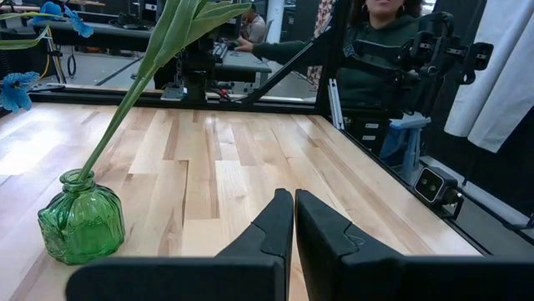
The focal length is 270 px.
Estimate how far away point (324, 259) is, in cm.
6.7
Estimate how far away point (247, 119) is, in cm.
64.7
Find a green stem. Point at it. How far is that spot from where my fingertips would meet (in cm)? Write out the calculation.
Where the fingertips would meet: at (294, 200), depth ≈ 11.0 cm
Green stem: at (136, 89), depth ≈ 23.7 cm
Forward = object depth - fingertip depth = 23.7 - 11.0 = 12.7 cm
Right of the fingertips ≈ -12.8 cm
Down from the fingertips ≈ -7.6 cm
Distance = sqrt(forward^2 + right^2 + down^2) = sqrt(12.7^2 + (-12.8)^2 + (-7.6)^2) = 19.6 cm
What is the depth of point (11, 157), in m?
0.390
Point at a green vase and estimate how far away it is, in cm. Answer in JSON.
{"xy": [80, 218], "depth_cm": 24.2}
